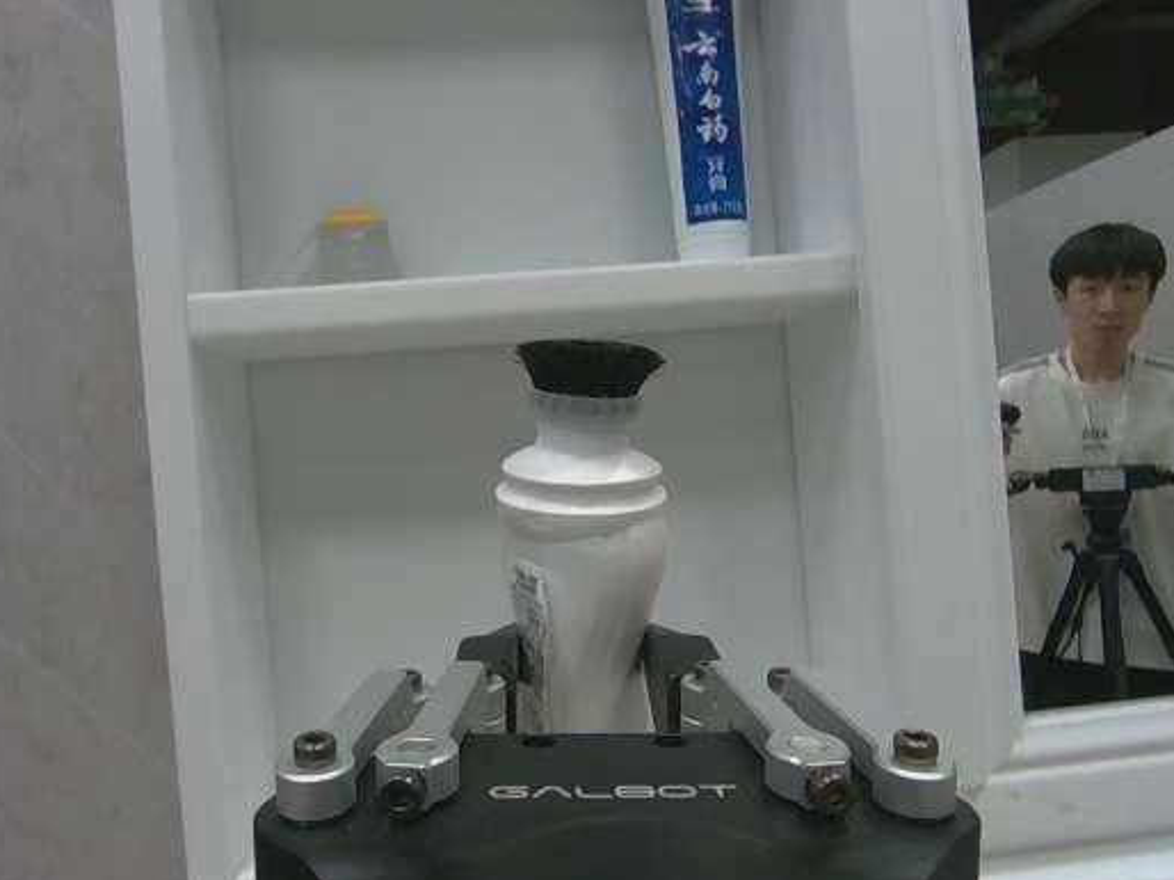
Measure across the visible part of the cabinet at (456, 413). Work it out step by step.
True size ≈ 32.1 cm
Opposite edges: (148, 431), (992, 382)
Size in pixels = √((992 − 148)² + (431 − 382)²) = 845 px
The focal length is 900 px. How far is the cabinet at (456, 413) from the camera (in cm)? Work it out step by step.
Distance from the camera = focal length × true size ÷ size in pixels = 900 × 32.1 ÷ 845 = 34.2 cm
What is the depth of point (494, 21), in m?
0.44
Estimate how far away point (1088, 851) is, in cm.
35.0
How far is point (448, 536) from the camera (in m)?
0.44
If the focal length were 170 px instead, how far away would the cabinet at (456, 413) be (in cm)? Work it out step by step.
Distance from the camera = focal length × true size ÷ size in pixels = 170 × 32.1 ÷ 845 = 6.5 cm
